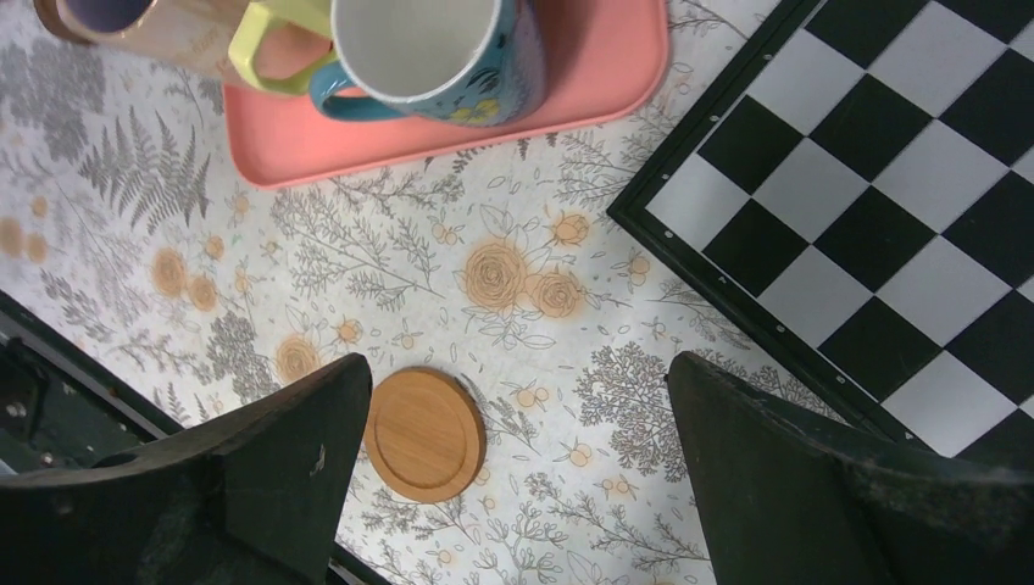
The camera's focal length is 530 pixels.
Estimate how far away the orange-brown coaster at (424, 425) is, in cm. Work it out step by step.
Physical size ≈ 8.8 cm
Edge pixels: (380, 385), (467, 486)
Apparent size = √((467 - 380)² + (486 - 385)²) = 133 px
Distance from the camera = focal length · physical size / apparent size = 530 · 8.8 / 133 = 35.1 cm
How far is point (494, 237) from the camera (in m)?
0.33
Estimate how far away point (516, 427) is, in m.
0.33
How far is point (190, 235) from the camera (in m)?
0.42
